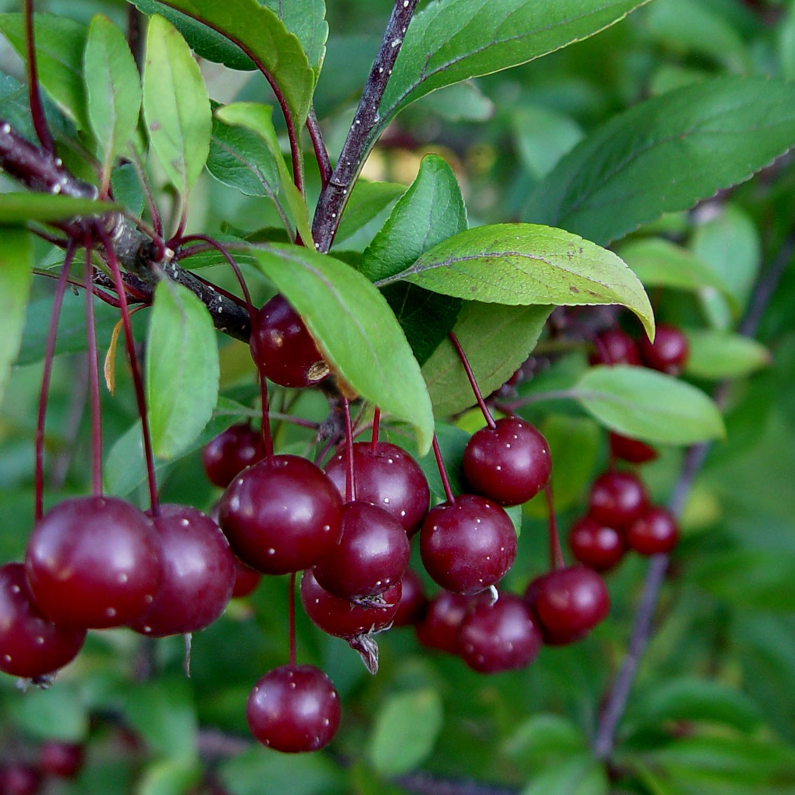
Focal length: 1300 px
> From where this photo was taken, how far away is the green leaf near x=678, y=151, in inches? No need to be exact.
The camera is 7 inches from the green leaf near x=678, y=151.
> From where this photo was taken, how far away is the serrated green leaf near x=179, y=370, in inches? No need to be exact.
The camera is 5 inches from the serrated green leaf near x=179, y=370.
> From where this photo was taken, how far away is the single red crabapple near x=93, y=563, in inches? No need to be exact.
The camera is 5 inches from the single red crabapple near x=93, y=563.
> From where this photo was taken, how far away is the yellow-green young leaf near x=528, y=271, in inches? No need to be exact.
The camera is 6 inches from the yellow-green young leaf near x=528, y=271.
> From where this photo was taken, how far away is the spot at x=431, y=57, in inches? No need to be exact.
The camera is 6 inches from the spot at x=431, y=57.
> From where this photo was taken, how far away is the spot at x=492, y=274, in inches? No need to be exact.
The camera is 6 inches from the spot at x=492, y=274.
